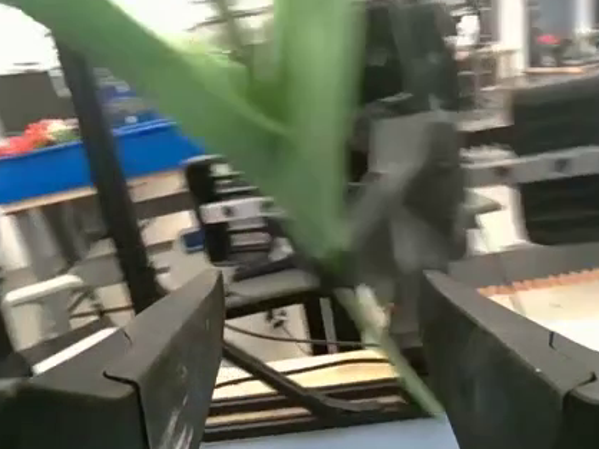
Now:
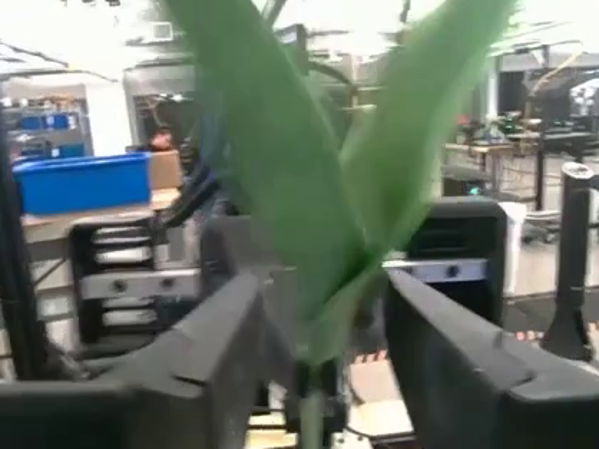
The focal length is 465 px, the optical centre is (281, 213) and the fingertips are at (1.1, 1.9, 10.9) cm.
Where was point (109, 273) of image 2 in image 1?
[224, 200]
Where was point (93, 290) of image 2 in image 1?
[211, 216]
